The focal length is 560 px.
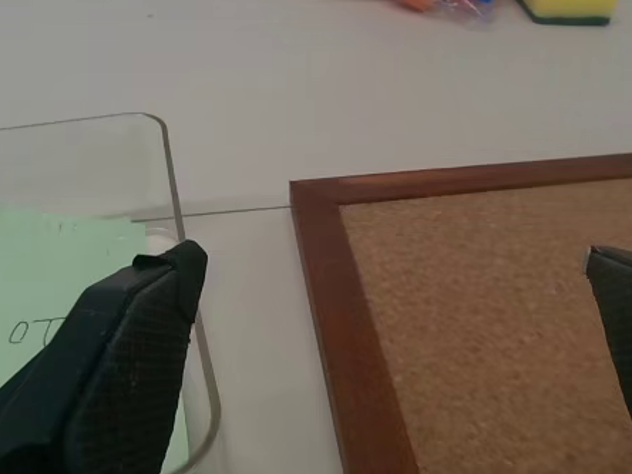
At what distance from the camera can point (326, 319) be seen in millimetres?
188

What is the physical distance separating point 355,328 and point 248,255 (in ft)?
0.20

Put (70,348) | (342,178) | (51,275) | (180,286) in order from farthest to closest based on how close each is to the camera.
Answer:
(342,178), (51,275), (180,286), (70,348)

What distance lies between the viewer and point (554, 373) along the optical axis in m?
0.17

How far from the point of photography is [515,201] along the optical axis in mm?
240

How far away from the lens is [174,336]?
0.09 m

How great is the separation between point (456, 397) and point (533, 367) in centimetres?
2.8

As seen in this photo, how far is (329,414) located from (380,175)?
119 mm

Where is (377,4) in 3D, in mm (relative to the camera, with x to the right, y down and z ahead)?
(53, -199, 471)

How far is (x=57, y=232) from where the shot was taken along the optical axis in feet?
0.70

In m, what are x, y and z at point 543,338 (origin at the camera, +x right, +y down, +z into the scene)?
(0.075, 0.033, 0.182)

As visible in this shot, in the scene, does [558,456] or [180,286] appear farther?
[558,456]

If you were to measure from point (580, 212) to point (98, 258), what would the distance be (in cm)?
19.4

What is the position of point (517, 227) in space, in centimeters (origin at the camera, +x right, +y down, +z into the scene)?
(8.3, -0.4, 22.7)

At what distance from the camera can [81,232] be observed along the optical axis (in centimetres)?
21.5

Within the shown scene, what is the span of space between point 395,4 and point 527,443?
410mm

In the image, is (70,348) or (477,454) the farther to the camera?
(477,454)

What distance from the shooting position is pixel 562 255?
0.698 feet

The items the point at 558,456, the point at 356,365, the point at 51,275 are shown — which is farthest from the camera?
the point at 51,275

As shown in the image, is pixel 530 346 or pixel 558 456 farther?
pixel 530 346

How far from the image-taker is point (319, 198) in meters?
0.24

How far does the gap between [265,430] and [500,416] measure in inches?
2.68

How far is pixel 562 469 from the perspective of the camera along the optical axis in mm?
148
